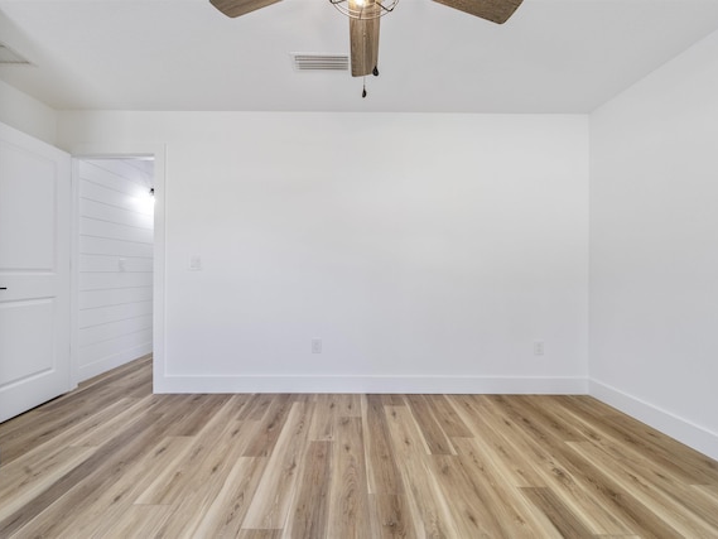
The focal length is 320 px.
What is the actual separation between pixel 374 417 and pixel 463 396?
0.86 meters

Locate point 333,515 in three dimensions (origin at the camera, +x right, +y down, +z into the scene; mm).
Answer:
(-107, 1029, 1349)

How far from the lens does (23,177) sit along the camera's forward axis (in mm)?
2269

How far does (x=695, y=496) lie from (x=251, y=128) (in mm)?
3559

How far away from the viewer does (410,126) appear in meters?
2.79

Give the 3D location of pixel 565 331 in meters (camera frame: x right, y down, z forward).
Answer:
(1.77, 0.53, 2.81)

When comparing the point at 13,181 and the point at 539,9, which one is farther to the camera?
the point at 13,181

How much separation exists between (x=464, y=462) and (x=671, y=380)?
1.51 meters

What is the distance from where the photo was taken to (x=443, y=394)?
273 cm

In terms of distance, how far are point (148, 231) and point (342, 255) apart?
267 centimetres

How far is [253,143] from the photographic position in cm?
275

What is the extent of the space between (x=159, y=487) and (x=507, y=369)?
256 centimetres

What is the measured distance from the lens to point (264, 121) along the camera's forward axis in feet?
9.02

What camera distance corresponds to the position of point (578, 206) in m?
2.82

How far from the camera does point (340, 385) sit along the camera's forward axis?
2722mm

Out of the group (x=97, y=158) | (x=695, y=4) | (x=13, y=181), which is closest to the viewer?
(x=695, y=4)

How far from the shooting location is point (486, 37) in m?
1.88

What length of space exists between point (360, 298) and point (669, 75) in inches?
101

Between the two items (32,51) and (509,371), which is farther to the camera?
(509,371)

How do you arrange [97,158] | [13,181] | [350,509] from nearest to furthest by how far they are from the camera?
[350,509] → [13,181] → [97,158]

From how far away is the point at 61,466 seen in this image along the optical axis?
1.67 meters

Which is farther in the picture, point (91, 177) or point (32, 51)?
point (91, 177)

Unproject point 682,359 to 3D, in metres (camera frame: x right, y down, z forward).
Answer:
(2.00, 0.56, 2.05)
